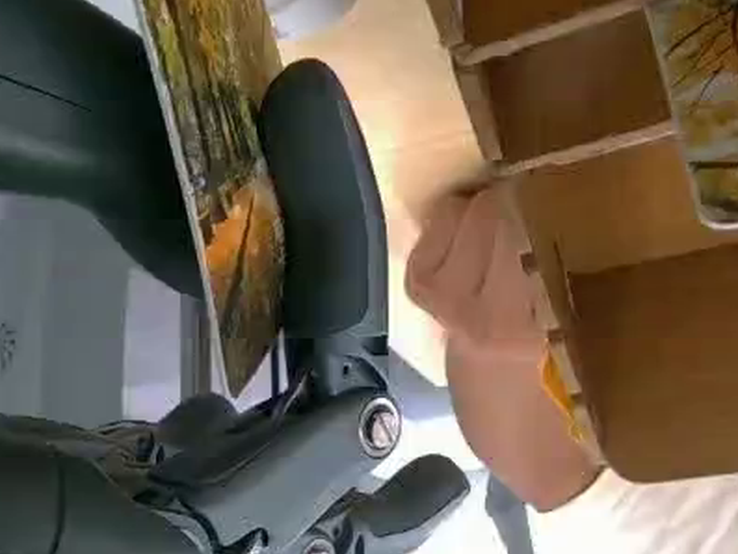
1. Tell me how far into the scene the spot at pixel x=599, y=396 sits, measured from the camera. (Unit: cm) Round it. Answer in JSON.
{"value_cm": 24}
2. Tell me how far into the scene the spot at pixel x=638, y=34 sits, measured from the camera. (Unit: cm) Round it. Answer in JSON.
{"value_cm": 16}
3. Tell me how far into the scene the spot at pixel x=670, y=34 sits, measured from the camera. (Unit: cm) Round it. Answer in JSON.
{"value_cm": 13}
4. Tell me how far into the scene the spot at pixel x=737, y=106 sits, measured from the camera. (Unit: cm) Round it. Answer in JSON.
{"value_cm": 11}
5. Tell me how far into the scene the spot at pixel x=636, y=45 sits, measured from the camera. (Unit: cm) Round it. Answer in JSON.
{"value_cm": 16}
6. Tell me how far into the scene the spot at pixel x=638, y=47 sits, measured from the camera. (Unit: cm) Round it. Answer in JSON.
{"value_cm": 16}
